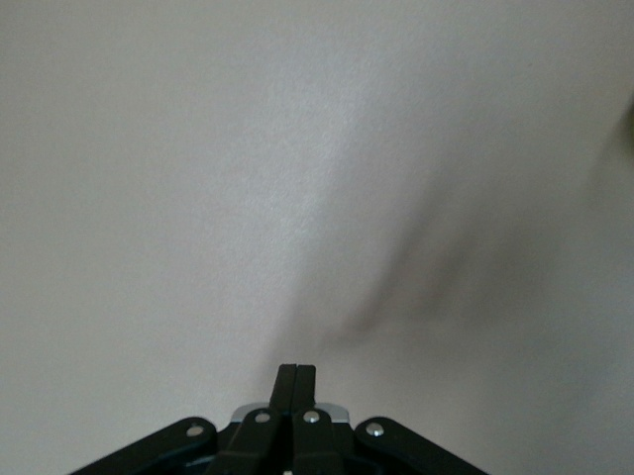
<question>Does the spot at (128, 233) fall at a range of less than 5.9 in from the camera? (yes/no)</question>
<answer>no</answer>
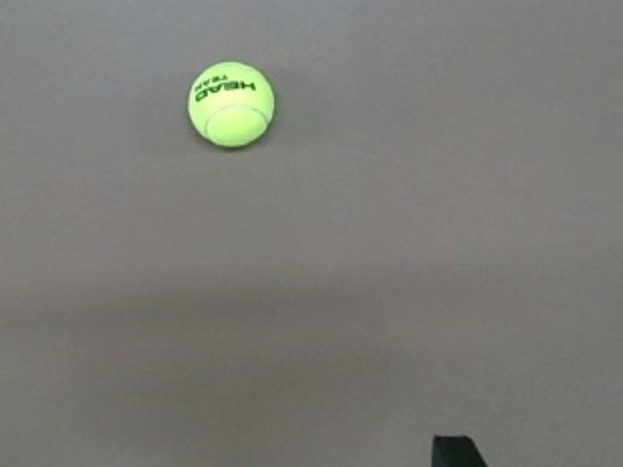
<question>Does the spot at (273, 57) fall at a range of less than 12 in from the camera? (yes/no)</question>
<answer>no</answer>
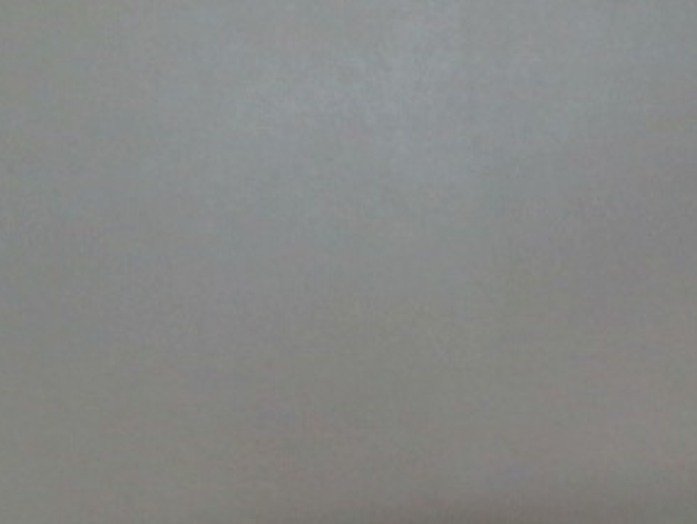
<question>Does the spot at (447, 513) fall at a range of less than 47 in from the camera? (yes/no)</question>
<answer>yes</answer>
